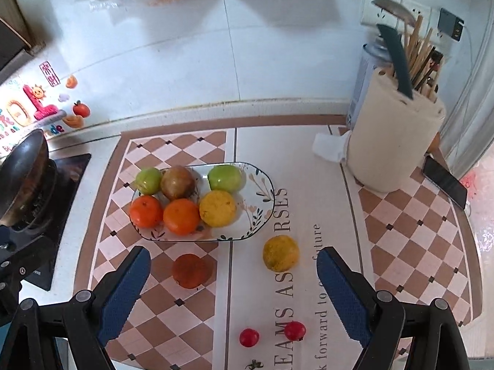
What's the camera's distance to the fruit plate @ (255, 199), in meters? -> 0.414 m
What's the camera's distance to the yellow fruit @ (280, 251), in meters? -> 0.314 m
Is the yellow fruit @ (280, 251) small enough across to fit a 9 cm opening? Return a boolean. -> true
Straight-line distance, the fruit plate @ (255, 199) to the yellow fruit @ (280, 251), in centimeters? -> 12.4 cm
